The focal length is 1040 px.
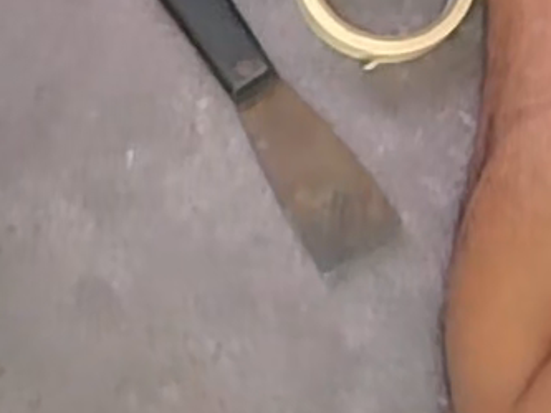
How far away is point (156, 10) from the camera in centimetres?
54.5

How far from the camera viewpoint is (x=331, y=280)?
0.532 metres

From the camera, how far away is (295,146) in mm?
538

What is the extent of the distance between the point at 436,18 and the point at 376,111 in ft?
0.193

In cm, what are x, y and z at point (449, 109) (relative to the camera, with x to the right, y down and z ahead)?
(9.2, -5.1, 55.2)

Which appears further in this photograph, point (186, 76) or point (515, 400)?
point (186, 76)

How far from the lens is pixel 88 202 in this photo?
1.741 feet

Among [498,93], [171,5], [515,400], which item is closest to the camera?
[515,400]

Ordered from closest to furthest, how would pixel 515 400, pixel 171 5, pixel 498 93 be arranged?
1. pixel 515 400
2. pixel 498 93
3. pixel 171 5

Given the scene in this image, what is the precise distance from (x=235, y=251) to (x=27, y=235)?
10.8 cm

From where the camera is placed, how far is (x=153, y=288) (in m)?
0.530

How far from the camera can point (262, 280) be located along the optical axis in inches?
21.03

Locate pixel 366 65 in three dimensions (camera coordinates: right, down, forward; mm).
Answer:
(47, -74, 539)

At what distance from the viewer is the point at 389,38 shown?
21.12 inches

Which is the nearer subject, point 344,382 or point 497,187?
point 497,187

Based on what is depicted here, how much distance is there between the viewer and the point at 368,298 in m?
0.535

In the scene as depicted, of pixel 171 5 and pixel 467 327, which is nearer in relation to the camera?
pixel 467 327

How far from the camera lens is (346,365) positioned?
0.528m

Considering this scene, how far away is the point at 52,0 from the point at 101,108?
6.7 centimetres

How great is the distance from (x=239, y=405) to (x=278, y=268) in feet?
0.236

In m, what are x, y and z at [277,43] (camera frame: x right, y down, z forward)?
(0.001, -0.087, 0.549)

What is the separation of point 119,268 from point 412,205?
0.155 metres

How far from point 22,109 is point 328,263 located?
178 millimetres
